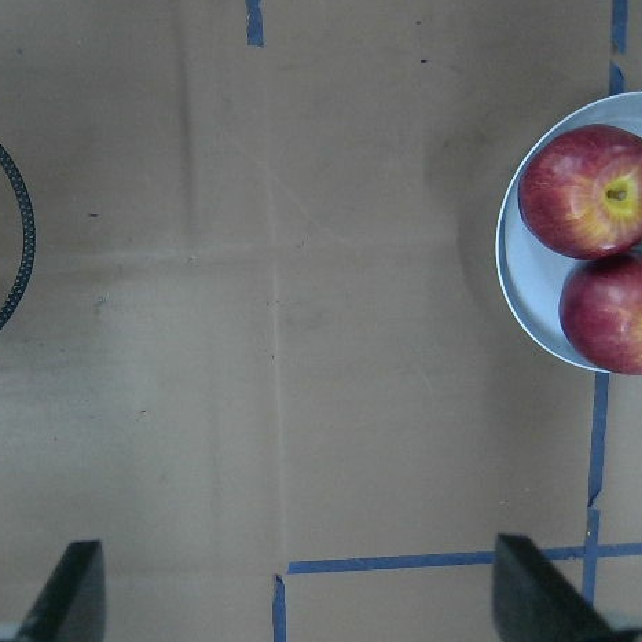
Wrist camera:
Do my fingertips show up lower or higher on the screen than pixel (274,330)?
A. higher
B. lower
B

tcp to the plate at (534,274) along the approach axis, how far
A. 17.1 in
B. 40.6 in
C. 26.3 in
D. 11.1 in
D

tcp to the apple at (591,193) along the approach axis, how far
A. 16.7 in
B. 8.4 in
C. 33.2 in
B

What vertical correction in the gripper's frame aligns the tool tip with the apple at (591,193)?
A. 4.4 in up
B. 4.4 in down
A

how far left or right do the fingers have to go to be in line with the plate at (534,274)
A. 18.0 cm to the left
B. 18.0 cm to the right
B

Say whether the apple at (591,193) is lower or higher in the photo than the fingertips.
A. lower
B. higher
B

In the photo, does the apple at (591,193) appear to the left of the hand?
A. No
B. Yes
A

